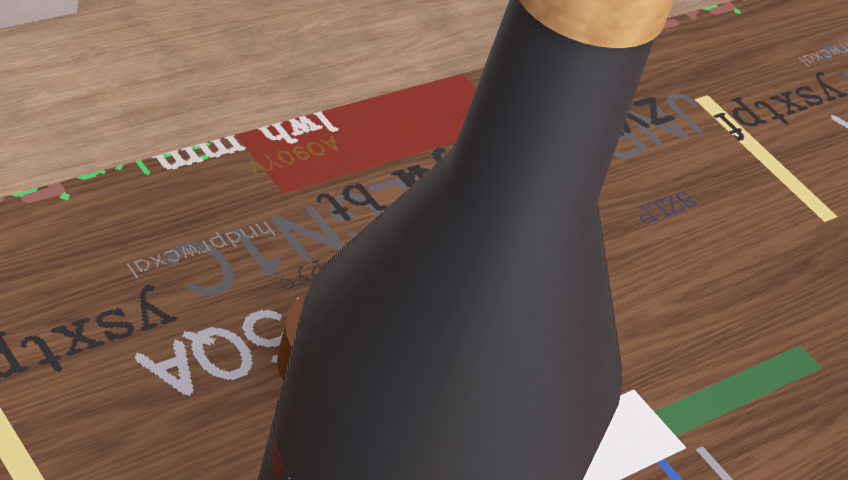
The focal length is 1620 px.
In this image, point (619, 259) is behind point (269, 451) by roughly thirty centimetres.
Of the two, point (612, 221) and point (433, 361), the one nearest the camera is point (433, 361).
The camera sees point (575, 441) at a depth of thirty-five centimetres.
The distance of point (575, 192) from point (619, 259) is about thirty-seven centimetres.
The distance from the camera to point (527, 227) is thirty-two centimetres.
From where the picture was taken, point (575, 192) is about thirty-two centimetres away.
From point (433, 361) to point (612, 221) it is thirty-eight centimetres.
